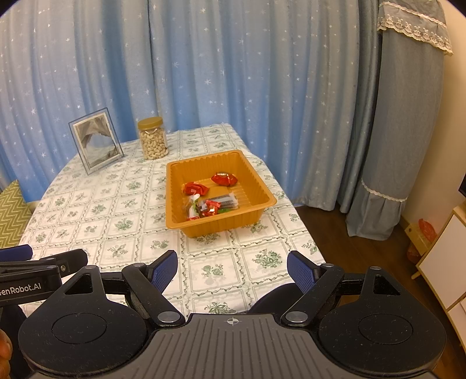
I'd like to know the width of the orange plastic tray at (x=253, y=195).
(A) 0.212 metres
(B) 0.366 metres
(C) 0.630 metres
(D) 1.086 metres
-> (A)
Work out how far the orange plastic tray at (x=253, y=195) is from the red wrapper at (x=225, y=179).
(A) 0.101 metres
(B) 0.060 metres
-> (A)
